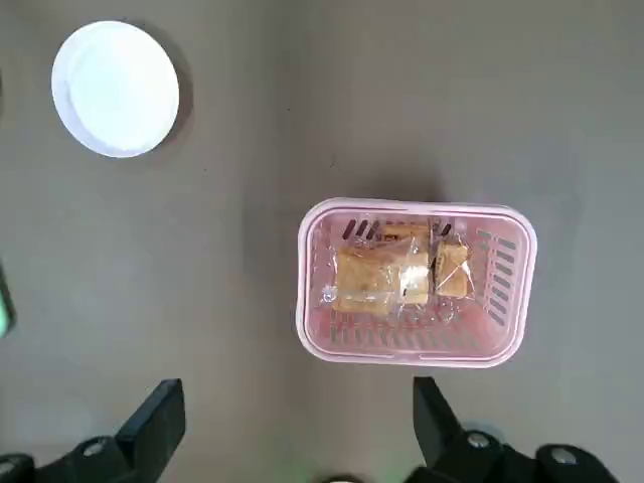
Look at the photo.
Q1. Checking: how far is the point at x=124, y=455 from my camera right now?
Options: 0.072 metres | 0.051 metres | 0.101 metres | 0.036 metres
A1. 0.101 metres

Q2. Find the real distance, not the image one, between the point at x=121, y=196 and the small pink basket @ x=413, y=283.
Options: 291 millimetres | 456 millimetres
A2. 456 millimetres

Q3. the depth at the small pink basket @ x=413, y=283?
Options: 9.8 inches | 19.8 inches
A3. 19.8 inches

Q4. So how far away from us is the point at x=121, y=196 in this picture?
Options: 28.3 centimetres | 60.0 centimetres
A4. 60.0 centimetres

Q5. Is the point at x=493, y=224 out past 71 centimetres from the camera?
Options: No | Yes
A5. No

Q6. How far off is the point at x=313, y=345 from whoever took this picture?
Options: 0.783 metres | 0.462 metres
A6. 0.462 metres

